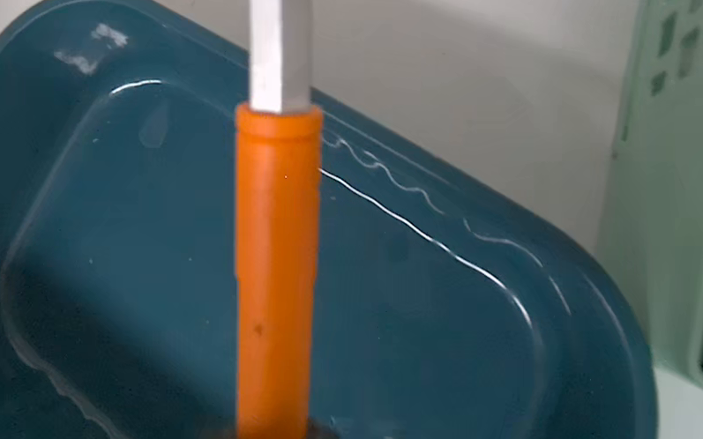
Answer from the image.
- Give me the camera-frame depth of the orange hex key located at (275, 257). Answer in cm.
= 7.9
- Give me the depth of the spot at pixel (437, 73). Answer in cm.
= 25.6
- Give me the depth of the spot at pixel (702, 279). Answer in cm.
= 15.9
